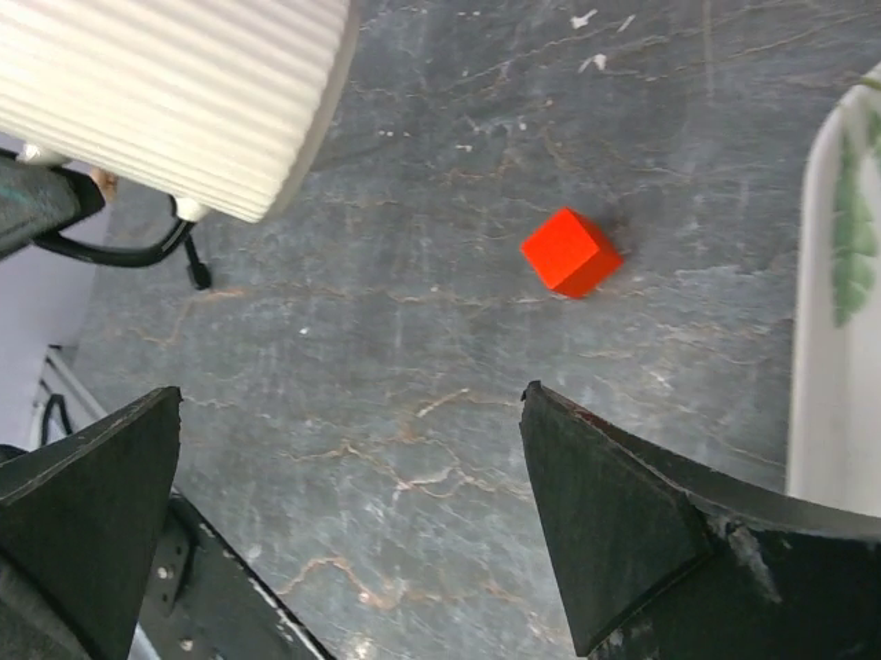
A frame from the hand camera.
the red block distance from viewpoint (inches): 9.2
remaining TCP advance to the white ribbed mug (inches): 2.6
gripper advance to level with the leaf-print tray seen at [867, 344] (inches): 1.2
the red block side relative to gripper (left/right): right
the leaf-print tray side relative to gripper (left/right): right
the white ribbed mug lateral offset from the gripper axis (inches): 1.8 to the left
